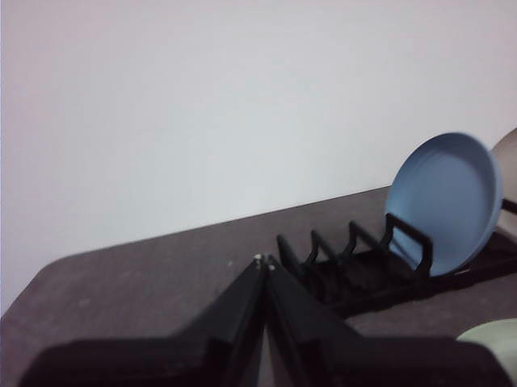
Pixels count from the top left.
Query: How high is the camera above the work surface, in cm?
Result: 30.6 centimeters
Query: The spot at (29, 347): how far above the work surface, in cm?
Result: 0.0 centimeters
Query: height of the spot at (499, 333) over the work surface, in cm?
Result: 2.0 centimeters
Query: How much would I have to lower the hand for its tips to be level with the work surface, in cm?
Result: 23.9 centimeters
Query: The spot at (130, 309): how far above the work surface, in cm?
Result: 0.0 centimeters
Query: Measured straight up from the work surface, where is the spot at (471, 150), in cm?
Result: 16.4 centimeters
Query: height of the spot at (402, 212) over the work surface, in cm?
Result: 6.6 centimeters
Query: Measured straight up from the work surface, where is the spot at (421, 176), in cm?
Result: 11.7 centimeters
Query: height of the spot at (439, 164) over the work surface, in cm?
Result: 13.7 centimeters
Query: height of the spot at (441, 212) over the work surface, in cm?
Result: 8.1 centimeters
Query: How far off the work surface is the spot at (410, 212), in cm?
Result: 6.7 centimeters
